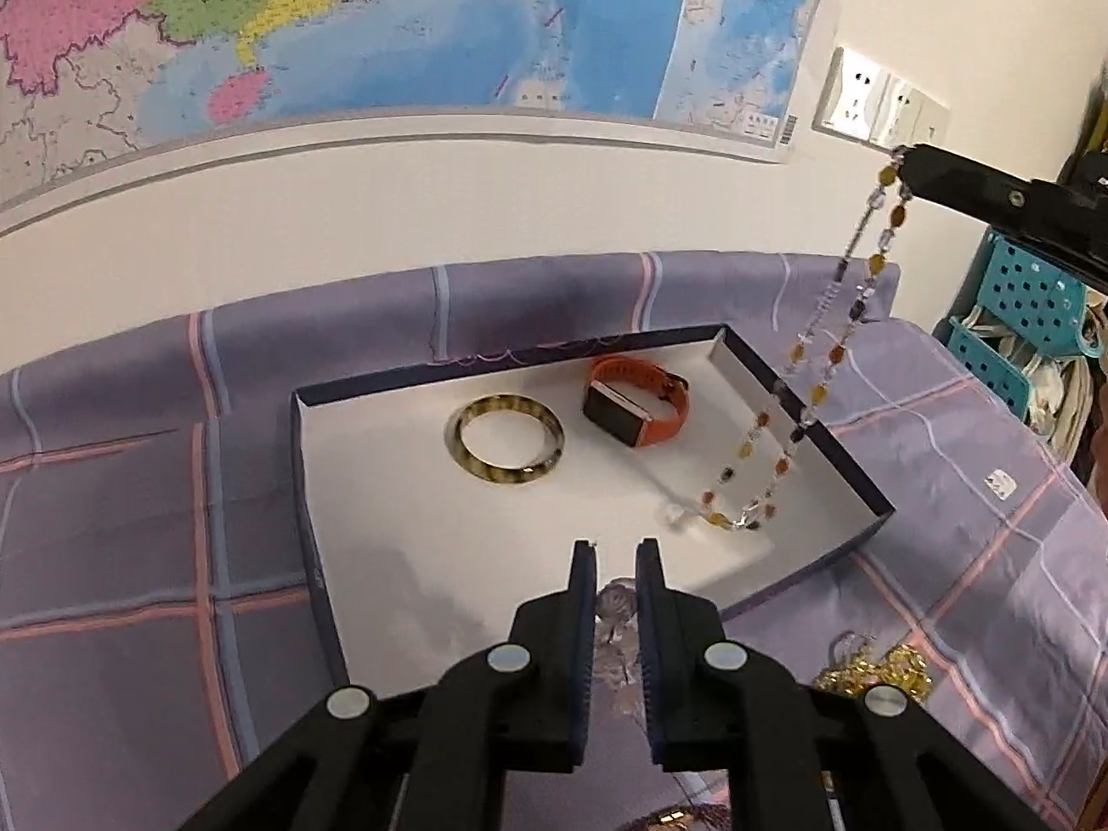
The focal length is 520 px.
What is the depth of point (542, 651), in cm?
8.5
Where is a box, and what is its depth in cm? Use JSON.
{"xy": [426, 556], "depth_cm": 22.8}
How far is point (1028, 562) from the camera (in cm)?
30.1
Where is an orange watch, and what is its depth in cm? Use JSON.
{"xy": [606, 406], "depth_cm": 30.5}
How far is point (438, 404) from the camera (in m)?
0.290
